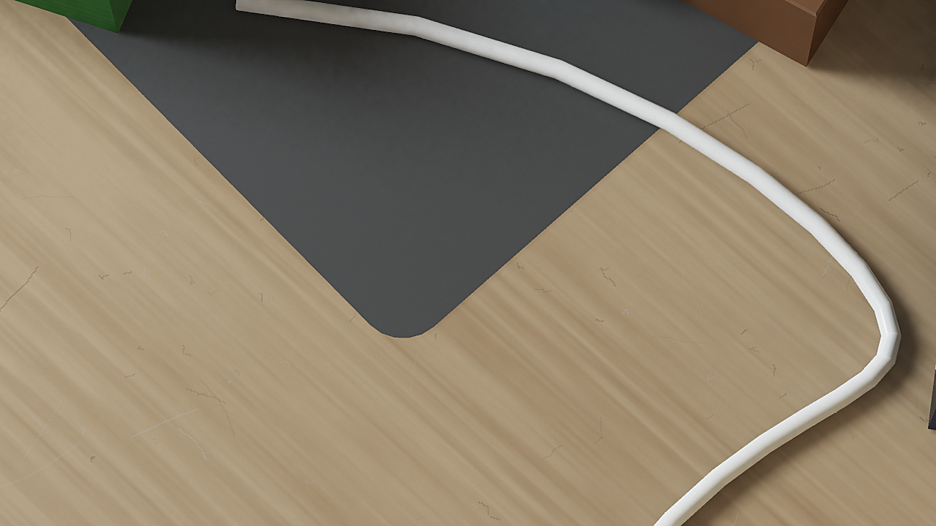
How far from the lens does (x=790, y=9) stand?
95.2 cm

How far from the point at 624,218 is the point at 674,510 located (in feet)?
0.310

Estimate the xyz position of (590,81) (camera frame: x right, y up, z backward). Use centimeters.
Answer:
(3.7, 5.5, -97.3)

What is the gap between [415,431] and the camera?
0.939m

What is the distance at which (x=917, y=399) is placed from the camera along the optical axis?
3.087ft

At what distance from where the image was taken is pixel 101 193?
0.968 m

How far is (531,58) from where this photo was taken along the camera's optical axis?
976mm

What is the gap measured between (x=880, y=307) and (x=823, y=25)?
0.089 m

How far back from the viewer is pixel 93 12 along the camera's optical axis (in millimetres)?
978

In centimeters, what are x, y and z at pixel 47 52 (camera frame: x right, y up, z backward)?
(-13.0, 6.5, -98.5)

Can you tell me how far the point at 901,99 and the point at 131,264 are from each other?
240 millimetres

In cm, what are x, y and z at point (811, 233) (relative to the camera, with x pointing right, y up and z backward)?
(10.3, 0.9, -95.8)

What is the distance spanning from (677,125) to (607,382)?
8.4 cm

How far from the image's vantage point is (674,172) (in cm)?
96.8

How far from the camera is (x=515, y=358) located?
947mm

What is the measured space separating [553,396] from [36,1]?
8.00 inches

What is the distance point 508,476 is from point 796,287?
0.343 feet

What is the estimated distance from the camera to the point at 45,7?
38.90 inches
